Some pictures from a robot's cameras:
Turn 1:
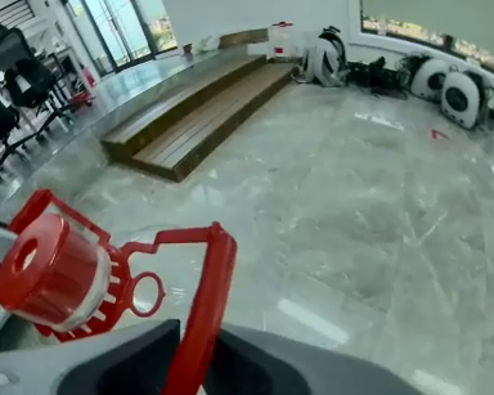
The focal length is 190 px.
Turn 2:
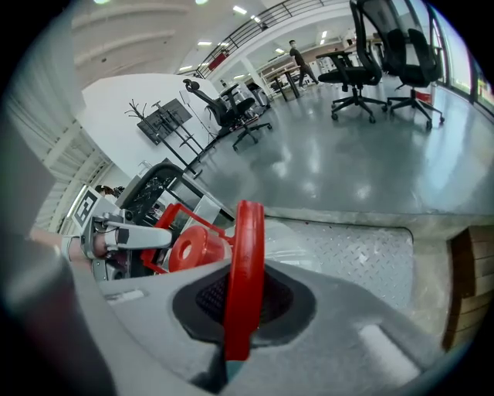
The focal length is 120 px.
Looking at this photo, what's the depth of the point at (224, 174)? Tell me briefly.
1.34 meters.
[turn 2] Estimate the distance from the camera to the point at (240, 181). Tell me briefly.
The camera is 1.04 meters from the point at (240, 181).
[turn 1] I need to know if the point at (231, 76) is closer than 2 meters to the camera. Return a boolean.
True
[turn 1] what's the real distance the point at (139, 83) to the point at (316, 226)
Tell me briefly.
That's roughly 1.92 meters.
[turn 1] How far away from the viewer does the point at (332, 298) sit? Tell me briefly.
Somewhere near 0.49 meters.
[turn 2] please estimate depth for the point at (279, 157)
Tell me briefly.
0.95 meters, roughly.
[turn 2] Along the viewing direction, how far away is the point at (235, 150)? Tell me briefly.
It's 1.68 meters away.
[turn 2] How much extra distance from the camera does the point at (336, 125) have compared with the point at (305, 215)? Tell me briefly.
Looks like 0.23 meters.
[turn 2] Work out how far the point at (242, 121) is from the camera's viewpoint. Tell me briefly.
I'd say 1.50 meters.
